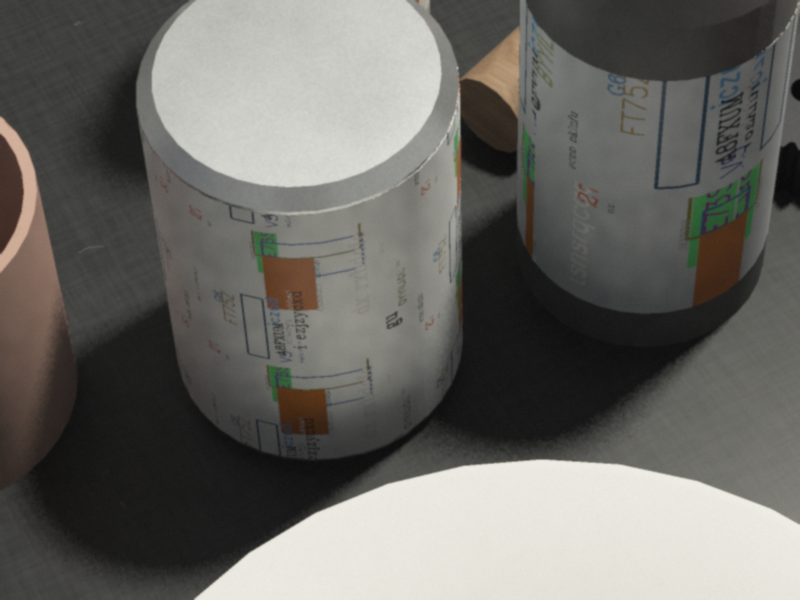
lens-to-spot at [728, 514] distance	646 millimetres
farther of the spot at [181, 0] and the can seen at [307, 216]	The spot at [181, 0]
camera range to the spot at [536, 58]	635 millimetres
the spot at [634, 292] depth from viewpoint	680 millimetres
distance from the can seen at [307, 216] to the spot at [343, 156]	16 millimetres
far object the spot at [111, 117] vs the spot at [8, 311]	The spot at [111, 117]
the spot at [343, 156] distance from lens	598 millimetres
